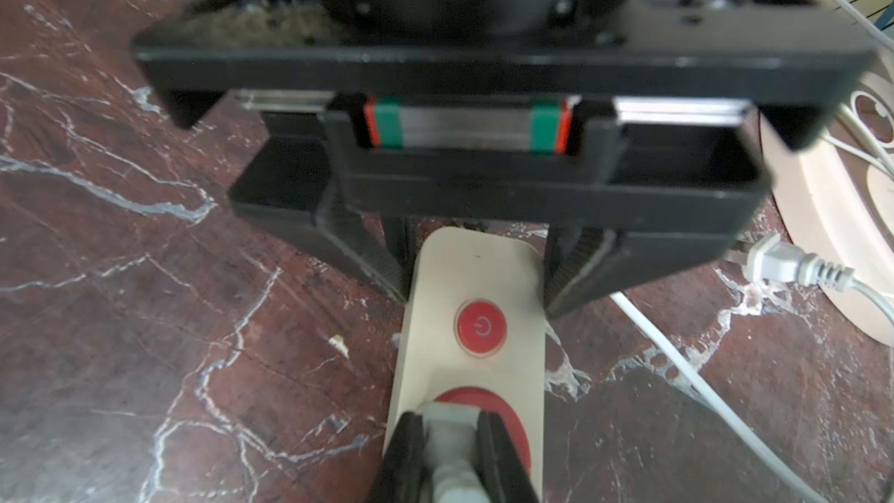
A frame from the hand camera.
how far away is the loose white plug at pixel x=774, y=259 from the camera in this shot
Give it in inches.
7.5 inches
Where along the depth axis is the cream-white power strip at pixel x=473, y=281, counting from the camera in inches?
5.0 inches
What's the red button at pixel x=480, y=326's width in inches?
0.7 inches
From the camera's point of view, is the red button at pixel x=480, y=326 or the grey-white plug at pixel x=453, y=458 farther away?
The red button
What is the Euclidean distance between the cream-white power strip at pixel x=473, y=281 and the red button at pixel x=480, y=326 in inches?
0.5 inches
